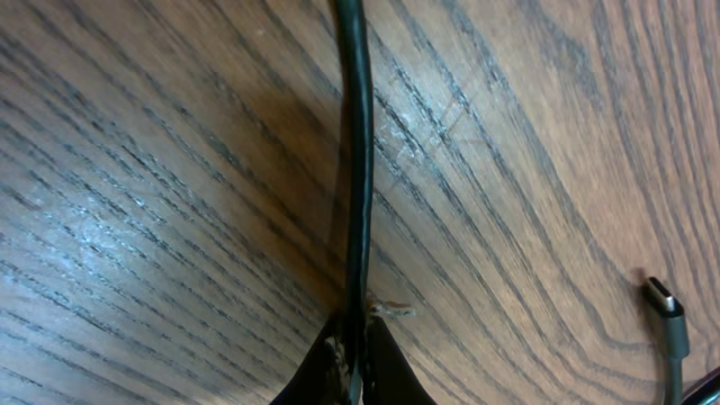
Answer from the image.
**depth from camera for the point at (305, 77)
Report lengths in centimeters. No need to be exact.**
I'd say 7 centimeters.

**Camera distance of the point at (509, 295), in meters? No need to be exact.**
About 0.10 meters.

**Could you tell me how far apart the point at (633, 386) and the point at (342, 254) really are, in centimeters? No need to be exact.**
It comes to 13 centimeters.

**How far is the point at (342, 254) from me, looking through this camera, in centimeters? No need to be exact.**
Its depth is about 9 centimeters.

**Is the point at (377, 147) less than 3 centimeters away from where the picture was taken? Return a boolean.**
False

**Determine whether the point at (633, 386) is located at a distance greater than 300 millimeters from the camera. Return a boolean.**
False

